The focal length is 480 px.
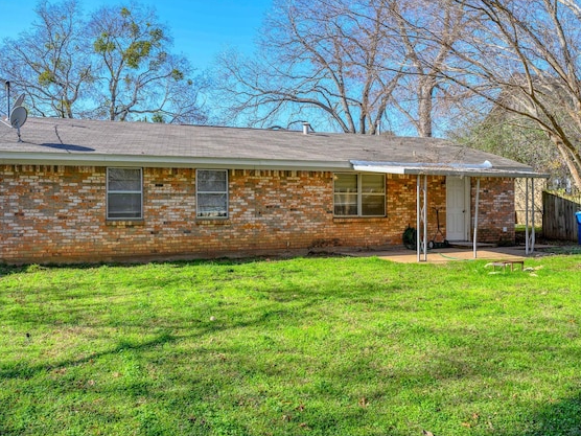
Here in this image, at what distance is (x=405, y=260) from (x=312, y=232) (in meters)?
2.75

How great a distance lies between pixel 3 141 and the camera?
10.2m

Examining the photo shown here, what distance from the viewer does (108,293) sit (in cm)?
733

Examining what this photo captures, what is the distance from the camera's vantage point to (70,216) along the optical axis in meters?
10.7

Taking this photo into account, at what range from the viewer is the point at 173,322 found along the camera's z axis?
18.3 feet

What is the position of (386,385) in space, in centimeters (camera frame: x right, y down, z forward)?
(75, 131, 380)

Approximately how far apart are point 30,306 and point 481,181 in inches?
496

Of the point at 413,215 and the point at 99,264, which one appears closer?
the point at 99,264

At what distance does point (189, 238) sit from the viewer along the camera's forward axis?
38.1ft

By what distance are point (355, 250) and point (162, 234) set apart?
5049 millimetres

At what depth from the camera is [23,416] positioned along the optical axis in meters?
3.25

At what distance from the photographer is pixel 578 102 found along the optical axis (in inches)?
369

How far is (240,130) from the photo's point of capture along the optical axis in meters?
15.8

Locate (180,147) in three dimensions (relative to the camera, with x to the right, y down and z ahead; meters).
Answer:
(-2.66, -1.69, 11.56)

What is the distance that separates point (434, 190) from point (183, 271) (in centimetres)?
804

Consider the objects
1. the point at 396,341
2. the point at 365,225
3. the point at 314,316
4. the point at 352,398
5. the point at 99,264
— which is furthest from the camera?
the point at 365,225

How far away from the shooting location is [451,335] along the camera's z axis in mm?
5054

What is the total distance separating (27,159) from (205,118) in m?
22.6

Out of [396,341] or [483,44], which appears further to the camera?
[483,44]

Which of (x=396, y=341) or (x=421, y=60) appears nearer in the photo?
(x=396, y=341)

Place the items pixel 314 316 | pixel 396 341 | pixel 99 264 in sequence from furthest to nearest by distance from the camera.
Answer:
pixel 99 264, pixel 314 316, pixel 396 341

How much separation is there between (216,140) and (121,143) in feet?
9.11

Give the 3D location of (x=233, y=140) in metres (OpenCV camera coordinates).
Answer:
(-1.61, -2.19, 13.56)
